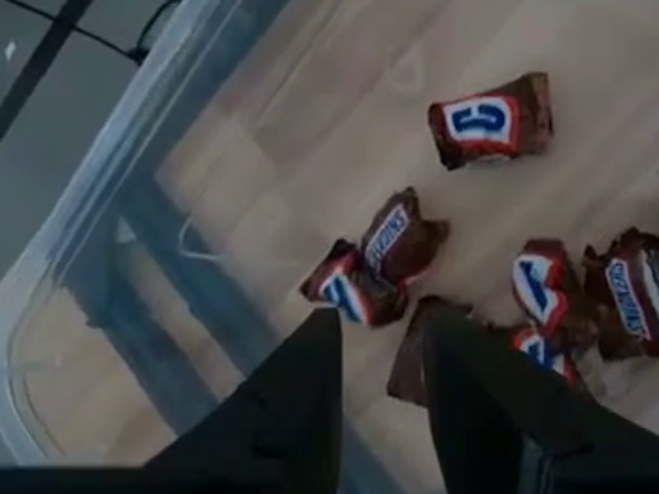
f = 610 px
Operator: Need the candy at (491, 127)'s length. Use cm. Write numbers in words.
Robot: Five centimetres.
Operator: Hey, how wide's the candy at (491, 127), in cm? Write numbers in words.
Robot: Three centimetres.
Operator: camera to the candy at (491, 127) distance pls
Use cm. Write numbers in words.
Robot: Twenty-five centimetres.
